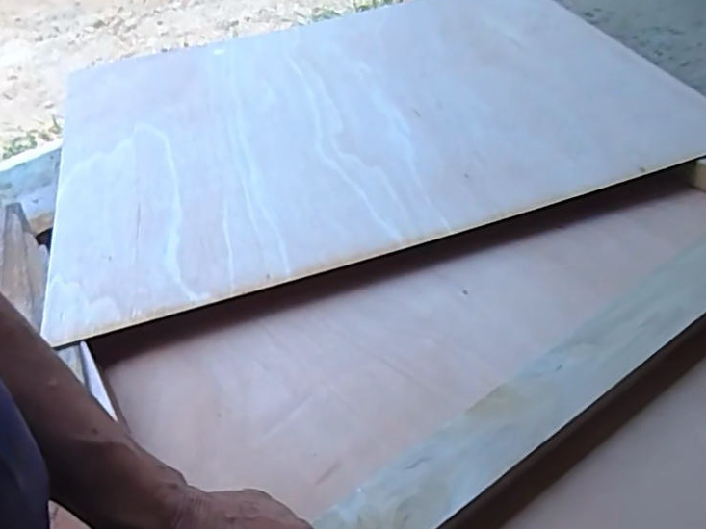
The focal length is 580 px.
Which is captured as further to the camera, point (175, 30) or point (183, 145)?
point (175, 30)

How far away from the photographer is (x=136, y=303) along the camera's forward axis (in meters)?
0.52

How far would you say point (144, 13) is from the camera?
1.62m

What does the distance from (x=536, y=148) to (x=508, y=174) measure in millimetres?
57

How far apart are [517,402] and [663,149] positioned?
34.0 cm

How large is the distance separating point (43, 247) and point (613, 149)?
0.60 meters

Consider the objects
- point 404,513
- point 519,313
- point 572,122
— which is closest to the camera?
point 404,513

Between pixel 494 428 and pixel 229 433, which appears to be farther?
pixel 229 433

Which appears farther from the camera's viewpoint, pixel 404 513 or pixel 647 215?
pixel 647 215

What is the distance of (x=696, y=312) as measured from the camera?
0.46 metres

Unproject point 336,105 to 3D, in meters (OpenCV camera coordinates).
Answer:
(-0.021, -0.204, 0.729)

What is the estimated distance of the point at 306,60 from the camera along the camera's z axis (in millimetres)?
815

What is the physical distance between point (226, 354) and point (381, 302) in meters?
0.15

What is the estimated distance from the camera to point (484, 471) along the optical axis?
1.258 ft

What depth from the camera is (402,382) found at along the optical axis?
0.47 meters

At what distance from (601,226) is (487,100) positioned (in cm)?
22.1

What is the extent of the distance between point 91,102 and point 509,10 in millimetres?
614

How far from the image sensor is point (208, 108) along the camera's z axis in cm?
75.7

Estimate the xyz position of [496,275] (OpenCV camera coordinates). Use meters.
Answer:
(0.136, 0.010, 0.546)

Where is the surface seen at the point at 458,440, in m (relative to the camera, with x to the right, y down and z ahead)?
(0.073, 0.122, 0.402)

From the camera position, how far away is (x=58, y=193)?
65.1 centimetres

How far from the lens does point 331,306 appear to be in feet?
1.78

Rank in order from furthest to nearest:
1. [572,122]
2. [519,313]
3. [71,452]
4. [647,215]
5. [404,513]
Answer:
[572,122]
[647,215]
[519,313]
[404,513]
[71,452]
